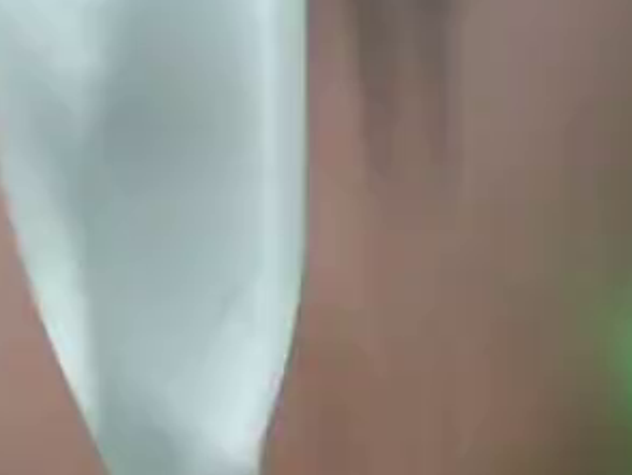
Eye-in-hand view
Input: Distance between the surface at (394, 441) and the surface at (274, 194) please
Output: 31.3cm
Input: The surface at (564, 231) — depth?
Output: 32.8cm
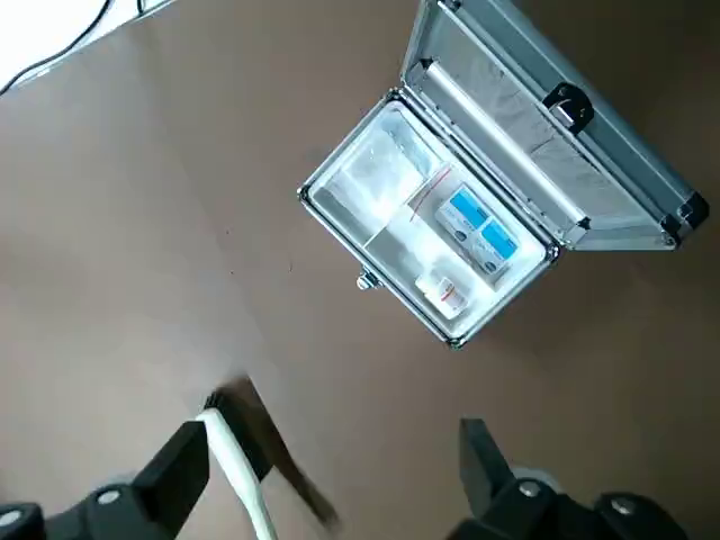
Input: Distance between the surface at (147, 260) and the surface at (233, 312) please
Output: 14.3cm
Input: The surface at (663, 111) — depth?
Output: 53.3cm
